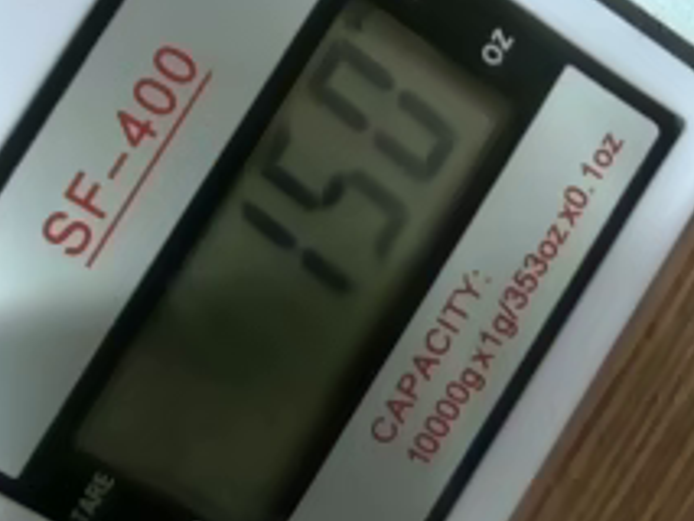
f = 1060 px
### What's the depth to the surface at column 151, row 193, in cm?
~10.3 centimeters

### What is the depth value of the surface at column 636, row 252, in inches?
~4.3 inches

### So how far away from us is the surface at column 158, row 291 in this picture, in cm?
~10.4 centimeters

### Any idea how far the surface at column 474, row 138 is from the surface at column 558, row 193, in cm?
~1.0 centimeters

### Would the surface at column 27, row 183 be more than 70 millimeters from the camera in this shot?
yes

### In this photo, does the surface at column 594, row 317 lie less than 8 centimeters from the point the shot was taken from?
no

